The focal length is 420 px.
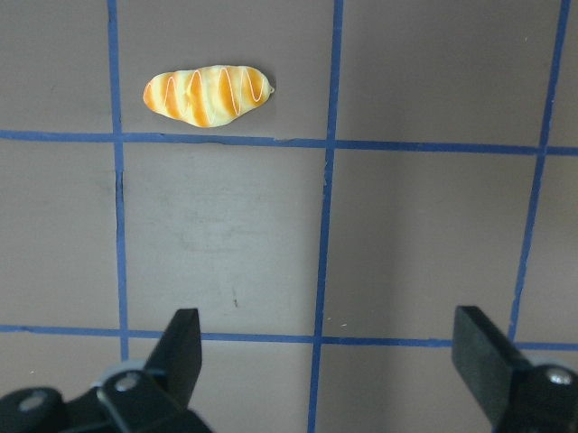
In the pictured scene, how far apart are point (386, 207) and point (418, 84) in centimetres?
14.0

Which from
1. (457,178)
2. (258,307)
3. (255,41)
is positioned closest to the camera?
(255,41)

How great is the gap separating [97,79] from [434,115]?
375 millimetres

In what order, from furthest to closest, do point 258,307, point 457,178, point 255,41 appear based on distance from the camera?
1. point 258,307
2. point 457,178
3. point 255,41

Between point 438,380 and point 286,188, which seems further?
point 438,380

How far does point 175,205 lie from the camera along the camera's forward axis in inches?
19.40

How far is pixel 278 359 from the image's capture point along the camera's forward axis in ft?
1.75

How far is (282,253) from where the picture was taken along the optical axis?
505 mm

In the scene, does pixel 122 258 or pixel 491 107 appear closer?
pixel 491 107

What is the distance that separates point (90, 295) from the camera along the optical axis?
1.696 ft

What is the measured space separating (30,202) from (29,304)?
12.9 centimetres

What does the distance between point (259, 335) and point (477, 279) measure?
275 millimetres

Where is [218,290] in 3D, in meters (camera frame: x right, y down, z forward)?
(-0.095, 0.093, 0.515)

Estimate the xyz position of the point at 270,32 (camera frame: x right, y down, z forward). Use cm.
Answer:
(-2.8, -19.6, 45.2)

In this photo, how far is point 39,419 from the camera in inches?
3.40

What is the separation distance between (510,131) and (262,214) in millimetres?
296

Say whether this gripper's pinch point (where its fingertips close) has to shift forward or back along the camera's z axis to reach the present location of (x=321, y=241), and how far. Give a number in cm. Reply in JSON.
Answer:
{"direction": "forward", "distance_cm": 34.3}

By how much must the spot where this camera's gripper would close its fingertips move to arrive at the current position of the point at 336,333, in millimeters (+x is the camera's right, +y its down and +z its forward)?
(39, 109, 368)

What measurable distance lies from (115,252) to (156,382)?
437 mm

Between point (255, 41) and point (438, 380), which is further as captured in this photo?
point (438, 380)

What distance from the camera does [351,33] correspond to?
1.483 feet

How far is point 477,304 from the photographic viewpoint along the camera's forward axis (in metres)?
0.52

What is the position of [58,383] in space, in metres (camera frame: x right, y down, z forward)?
(-0.307, 0.218, 0.543)

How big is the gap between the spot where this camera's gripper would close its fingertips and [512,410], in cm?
8.3

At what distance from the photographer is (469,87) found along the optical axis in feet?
1.52

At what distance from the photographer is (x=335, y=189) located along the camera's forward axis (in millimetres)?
489

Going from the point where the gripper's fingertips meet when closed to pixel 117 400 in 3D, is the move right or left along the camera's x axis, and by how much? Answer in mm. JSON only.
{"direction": "left", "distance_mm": 50}
